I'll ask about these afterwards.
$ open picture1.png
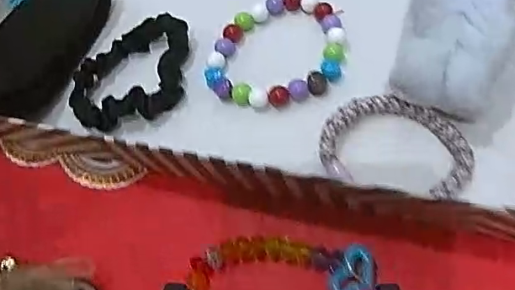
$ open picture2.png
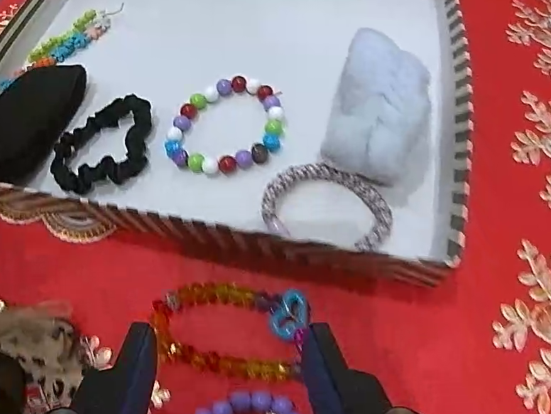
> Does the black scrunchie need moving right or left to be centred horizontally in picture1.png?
right
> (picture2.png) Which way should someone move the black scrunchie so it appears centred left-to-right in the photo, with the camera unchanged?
right
